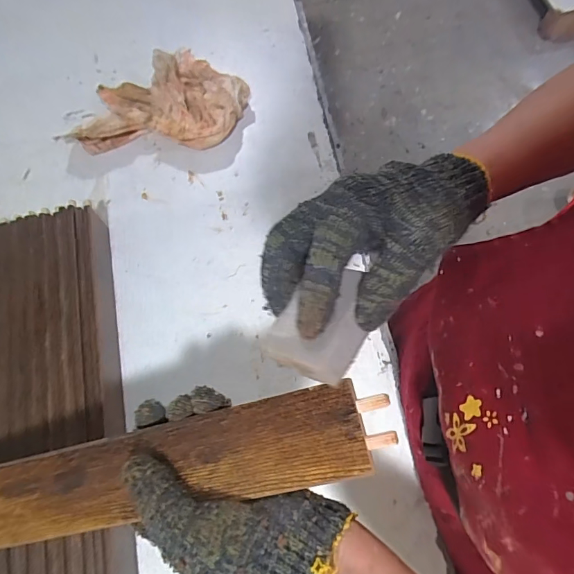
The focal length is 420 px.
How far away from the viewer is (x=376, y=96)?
1.647m

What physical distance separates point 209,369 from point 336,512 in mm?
238

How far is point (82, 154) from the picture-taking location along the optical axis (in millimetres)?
551

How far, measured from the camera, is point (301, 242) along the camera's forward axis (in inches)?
10.46

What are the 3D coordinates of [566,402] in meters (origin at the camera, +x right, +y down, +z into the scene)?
(0.128, 0.053, 0.194)

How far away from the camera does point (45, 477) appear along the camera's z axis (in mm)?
291

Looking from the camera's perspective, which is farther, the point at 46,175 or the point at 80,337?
the point at 46,175

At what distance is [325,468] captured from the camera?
0.240 m

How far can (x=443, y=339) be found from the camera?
29.1cm

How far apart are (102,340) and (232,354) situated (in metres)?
0.129

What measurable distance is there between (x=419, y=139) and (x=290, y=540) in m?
1.632

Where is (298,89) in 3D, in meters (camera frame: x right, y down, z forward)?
(0.015, -0.265, 0.568)

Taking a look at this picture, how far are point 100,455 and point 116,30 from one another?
0.682 metres

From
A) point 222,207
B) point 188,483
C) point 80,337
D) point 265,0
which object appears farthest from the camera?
point 265,0

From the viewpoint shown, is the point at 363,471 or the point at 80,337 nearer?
the point at 363,471

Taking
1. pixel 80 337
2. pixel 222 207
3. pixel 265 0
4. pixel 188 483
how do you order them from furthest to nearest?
1. pixel 265 0
2. pixel 222 207
3. pixel 80 337
4. pixel 188 483

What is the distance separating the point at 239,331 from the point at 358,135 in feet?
4.263

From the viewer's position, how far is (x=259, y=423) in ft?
0.845

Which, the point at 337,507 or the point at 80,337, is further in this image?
the point at 80,337

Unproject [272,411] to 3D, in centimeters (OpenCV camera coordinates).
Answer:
(-0.9, 7.5, 25.7)

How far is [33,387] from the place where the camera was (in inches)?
15.54

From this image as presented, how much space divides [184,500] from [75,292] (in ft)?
0.869

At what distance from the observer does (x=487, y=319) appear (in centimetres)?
25.1
